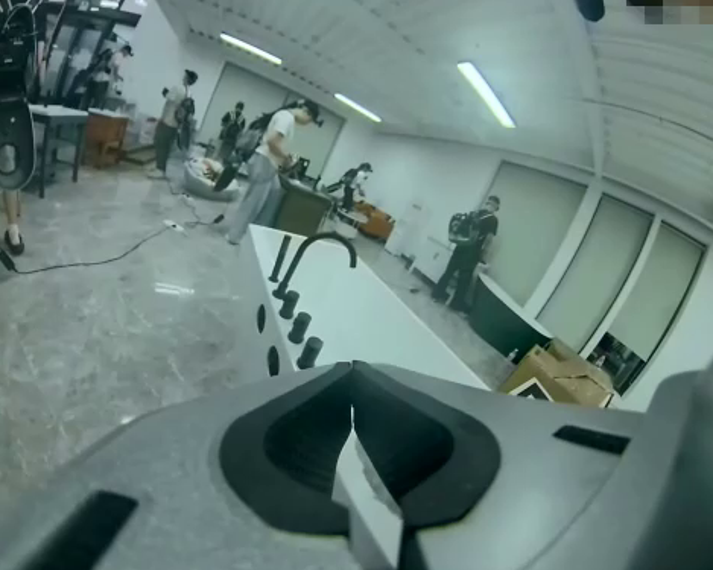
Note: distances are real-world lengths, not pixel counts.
Q: Measure how far point (131, 250) and point (247, 205) are from each other.
A: I'd say 1.03 m.
Q: Relative to the camera, is point (247, 205) nearer than point (525, 186)? Return a boolean.
A: true
Q: Please tell me the depth of point (472, 161) as seen from the camera.
A: Its depth is about 3.59 m.
Q: What distance is point (131, 250) from the camera at?
A: Its depth is about 1.23 m.
Q: Which is nearer to the camera, would you say: point (488, 160) or point (140, 344)?
A: Point (140, 344), I think.
Q: Estimate how far from the lens point (215, 283) is.
A: 1.48 m or so.
